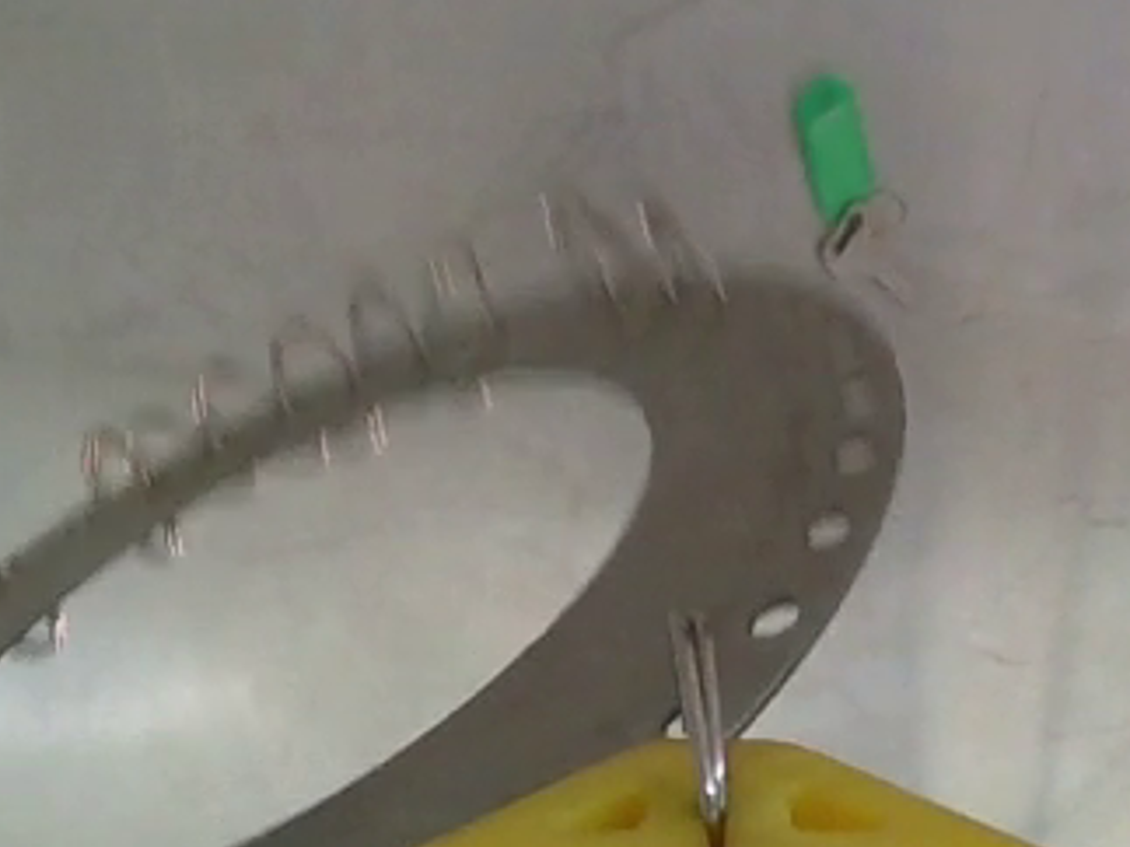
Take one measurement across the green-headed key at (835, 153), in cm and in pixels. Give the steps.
Real span ≈ 4.6 cm
Opposite edges: (816, 75), (851, 214)
Span in pixels = √((851 - 816)² + (214 - 75)²) = 143 px
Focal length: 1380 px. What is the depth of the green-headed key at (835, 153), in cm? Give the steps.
Depth = focal length × real span / span in pixels = 1380 × 4.6 / 143 = 44.4 cm
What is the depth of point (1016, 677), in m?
0.558
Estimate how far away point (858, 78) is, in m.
0.425
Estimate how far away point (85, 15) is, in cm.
27.2
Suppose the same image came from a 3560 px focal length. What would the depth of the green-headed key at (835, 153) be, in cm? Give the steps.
Depth = focal length × real span / span in pixels = 3560 × 4.6 / 143 = 114.5 cm
